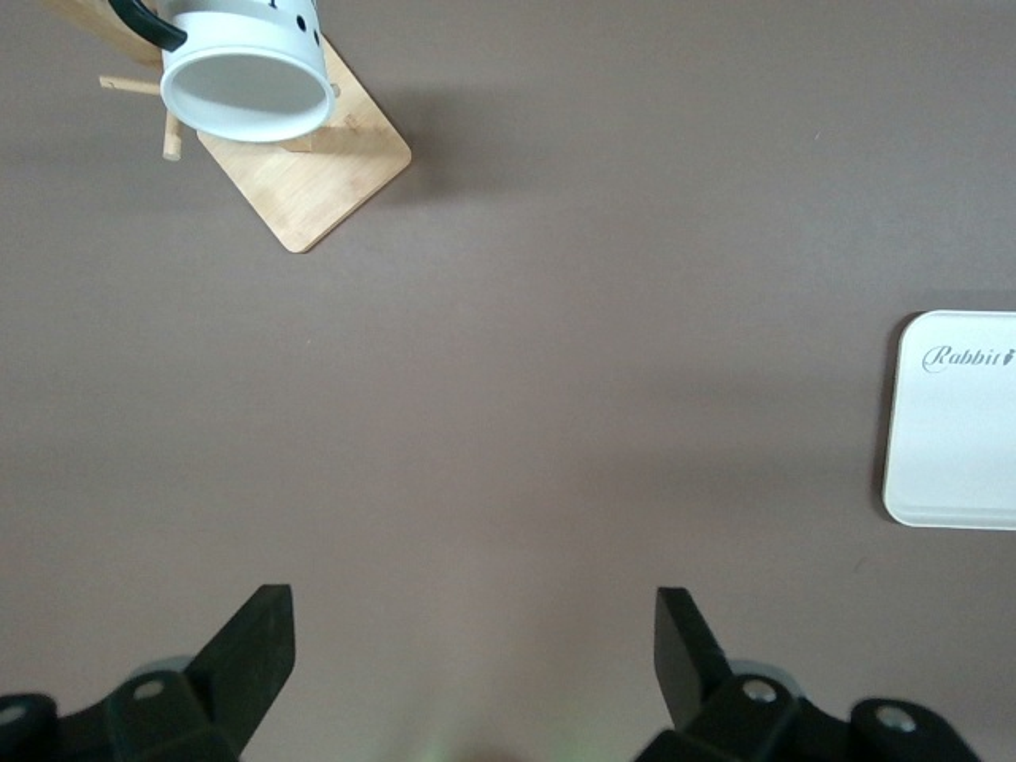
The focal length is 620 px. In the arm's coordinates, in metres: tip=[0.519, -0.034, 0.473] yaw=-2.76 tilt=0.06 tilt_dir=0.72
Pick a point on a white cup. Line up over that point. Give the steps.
White cup: at (245, 75)
Spot straight below the gripper: (528, 398)
Gap right in the image ~ -0.148 m
Gap up in the image ~ 0.223 m
Image right, in the arm's axes = (cos(yaw), sin(yaw)) = (cos(-2.76), sin(-2.76)) = (-0.928, -0.372)
Image up, in the arm's axes = (-sin(yaw), cos(yaw)) = (0.372, -0.928)
Move = gap right * image right + gap up * image up = -0.148 * (-0.928, -0.372) + 0.223 * (0.372, -0.928) = (0.220, -0.152) m
New position = tip + move = (0.519, -0.034) + (0.220, -0.152) = (0.739, -0.186) m
Length of the move = sqrt(0.220**2 + (-0.152)**2) = 0.267 m
Lined up already (within 0.02 m)? 0.267 >= 0.02, so no
